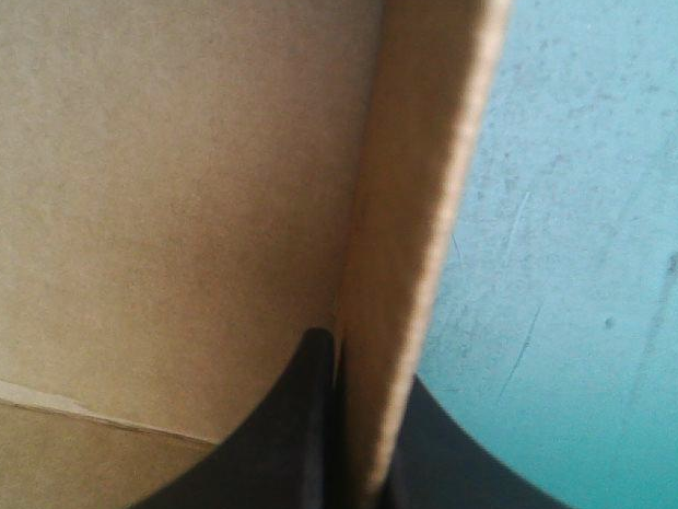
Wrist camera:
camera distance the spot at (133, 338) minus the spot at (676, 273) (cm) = -5.6
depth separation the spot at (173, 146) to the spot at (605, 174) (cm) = 7.3
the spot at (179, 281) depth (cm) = 17.4
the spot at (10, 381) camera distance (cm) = 18.8
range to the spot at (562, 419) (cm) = 24.5
